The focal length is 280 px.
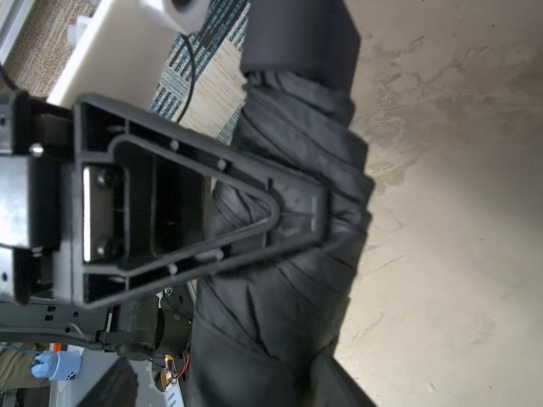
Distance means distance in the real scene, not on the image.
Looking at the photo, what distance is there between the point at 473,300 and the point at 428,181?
0.117m

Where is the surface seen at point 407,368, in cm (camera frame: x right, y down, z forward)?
(12.1, 14.2, 27.9)

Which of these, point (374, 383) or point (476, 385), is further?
point (374, 383)

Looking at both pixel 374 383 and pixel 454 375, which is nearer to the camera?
pixel 454 375

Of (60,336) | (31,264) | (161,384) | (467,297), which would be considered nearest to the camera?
(31,264)

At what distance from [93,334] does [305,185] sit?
37.1 centimetres

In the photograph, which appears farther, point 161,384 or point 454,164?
point 161,384

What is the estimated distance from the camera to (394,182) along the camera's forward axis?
0.356m

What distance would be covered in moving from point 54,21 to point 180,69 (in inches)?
8.55

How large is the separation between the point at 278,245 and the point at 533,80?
35.3 cm

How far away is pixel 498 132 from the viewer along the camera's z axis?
1.040 feet

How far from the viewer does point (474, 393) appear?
250mm

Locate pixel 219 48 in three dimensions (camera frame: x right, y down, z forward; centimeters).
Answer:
(-10.8, -28.9, 56.7)

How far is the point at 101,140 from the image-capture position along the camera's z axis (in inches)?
3.24

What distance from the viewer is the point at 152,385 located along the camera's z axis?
452 millimetres

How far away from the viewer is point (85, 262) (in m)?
0.079

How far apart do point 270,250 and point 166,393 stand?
1.535ft

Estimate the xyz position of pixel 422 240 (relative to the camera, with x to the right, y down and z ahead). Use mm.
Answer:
(148, 36, 316)

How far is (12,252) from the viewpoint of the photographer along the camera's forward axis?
7.3cm

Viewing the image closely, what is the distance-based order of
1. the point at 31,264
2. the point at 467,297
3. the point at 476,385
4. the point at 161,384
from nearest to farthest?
the point at 31,264 → the point at 476,385 → the point at 467,297 → the point at 161,384

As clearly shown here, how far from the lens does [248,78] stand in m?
0.108

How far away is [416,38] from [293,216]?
1.396ft

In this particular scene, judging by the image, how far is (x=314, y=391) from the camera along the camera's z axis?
109mm
